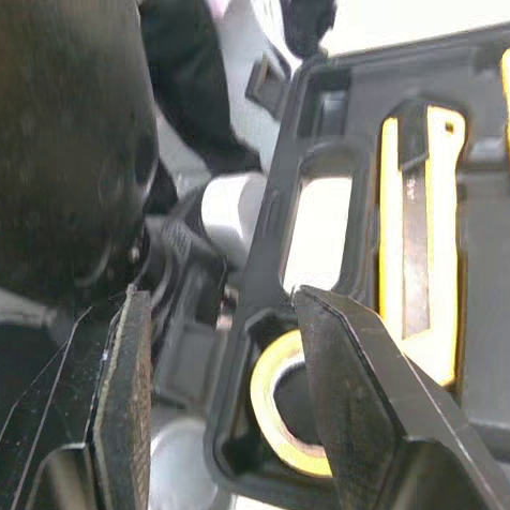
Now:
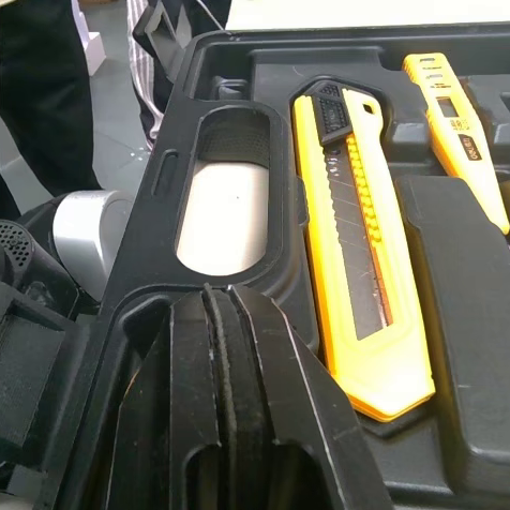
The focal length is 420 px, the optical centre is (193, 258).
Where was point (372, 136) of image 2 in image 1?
[447, 159]
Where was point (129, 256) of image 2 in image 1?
[250, 280]
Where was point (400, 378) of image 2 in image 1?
[429, 367]
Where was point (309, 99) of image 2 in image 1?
[395, 122]
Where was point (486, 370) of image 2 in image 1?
[491, 366]
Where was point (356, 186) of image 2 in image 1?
[426, 208]
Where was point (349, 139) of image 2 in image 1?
[427, 162]
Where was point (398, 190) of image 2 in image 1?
[458, 215]
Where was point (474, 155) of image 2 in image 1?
out of view
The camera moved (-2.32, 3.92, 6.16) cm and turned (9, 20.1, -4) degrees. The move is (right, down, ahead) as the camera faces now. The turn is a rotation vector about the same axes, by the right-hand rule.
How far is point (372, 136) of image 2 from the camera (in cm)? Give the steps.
In image 1: (447, 159)
Lens distortion: small
Without the rotation = (447, 159) rotated by (-9, -20.1, 4) degrees = (275, 246)
Shift in y = 246 - 136 = 110 px
Pixels from centre = 246 - 258 = -12 px
Depth = (focal length × move down - pixels from centre × move ahead) / shift = (420 × 3.92 - (-12) × 6.16) / 110 = (1646.4 - (-73.92)) / 110 = 1720.32 / 110 = 15.6 cm
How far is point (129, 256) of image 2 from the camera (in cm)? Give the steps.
In image 1: (250, 280)
Lens distortion: small
Without the rotation = (250, 280) rotated by (-9, -20.1, 4) degrees = (96, 348)
Shift in y = 348 - 256 = 92 px
Pixels from centre = 348 - 258 = 90 px
Depth = (focal length × move down - pixels from centre × move ahead) / shift = (420 × 3.92 - 90 × 6.16) / 92 = (1646.4 - 554.4) / 92 = 1092 / 92 = 11.9 cm
